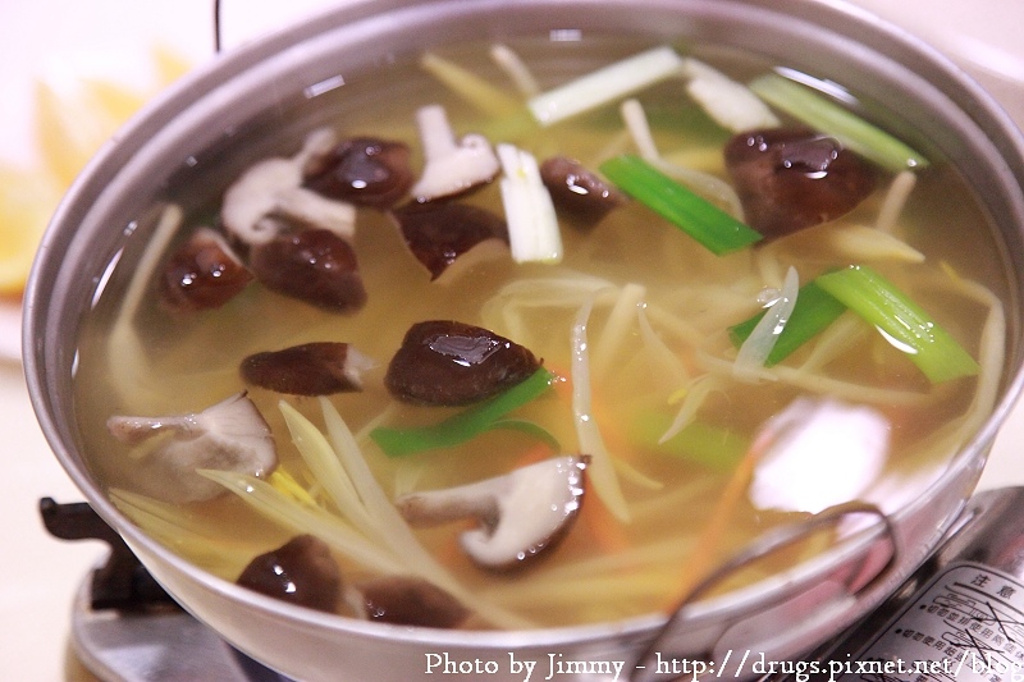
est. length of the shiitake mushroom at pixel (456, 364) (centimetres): 4
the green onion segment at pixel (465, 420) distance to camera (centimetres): 37
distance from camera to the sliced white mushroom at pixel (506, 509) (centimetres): 35
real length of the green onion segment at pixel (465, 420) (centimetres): 5
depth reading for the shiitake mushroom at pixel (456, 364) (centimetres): 36
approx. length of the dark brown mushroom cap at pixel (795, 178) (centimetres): 4
